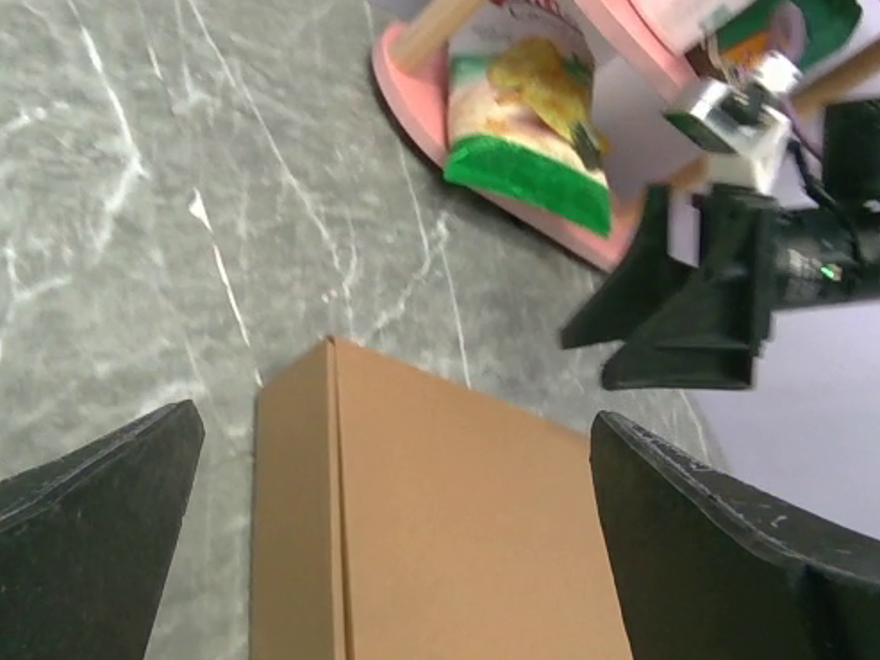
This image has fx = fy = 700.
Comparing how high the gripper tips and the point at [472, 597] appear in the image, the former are higher.
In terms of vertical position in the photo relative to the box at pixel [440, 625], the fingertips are further up.
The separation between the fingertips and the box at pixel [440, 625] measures 170 mm.
